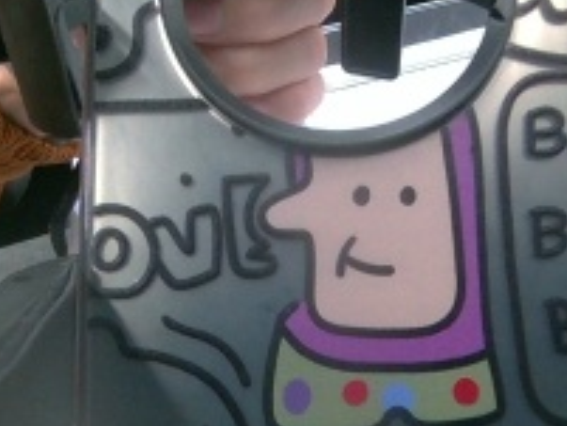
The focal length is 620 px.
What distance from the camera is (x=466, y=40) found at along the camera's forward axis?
41.2 centimetres

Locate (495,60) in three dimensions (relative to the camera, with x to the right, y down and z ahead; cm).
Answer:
(2.8, -2.0, 8.3)

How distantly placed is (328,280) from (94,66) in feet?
0.141

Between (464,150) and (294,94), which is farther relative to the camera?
(294,94)

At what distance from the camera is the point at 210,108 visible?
0.082m

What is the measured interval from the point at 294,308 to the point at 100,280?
1.02 inches

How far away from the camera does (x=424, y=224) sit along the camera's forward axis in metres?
0.079

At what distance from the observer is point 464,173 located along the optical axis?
0.080m

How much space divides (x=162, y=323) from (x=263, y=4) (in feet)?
0.407

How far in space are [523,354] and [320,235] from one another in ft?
0.098

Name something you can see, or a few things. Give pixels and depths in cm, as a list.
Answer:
- phone case [348, 337]: 7.8 cm

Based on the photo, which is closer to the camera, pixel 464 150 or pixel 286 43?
pixel 464 150

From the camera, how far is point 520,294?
0.255 feet

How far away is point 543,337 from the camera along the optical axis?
77 millimetres

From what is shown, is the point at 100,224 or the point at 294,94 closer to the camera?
the point at 100,224

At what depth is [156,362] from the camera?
7.8 cm

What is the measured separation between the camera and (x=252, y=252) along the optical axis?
7.9 cm

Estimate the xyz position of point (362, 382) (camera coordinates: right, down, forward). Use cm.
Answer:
(1.0, 2.2, 7.7)
